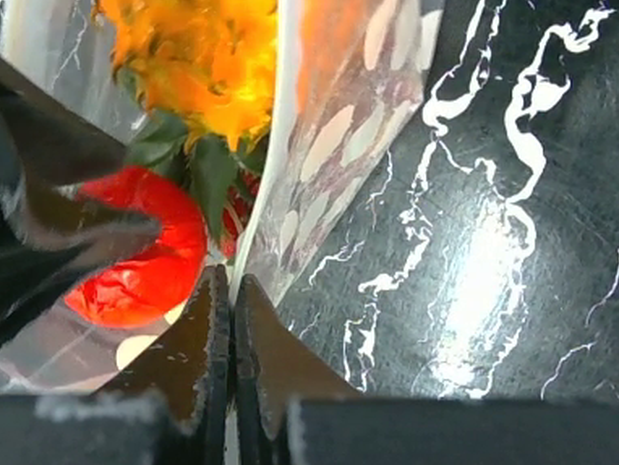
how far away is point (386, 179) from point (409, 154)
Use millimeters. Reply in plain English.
Taking depth into account, point (409, 154) and point (386, 179) are 18 millimeters apart.

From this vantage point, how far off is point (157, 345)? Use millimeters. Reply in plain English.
The photo places point (157, 345) at a depth of 96 millimeters.

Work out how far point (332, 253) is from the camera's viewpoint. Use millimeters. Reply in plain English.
Looking through the camera, point (332, 253) is about 374 millimeters away.

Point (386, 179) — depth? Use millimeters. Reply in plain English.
The depth of point (386, 179) is 353 millimeters.

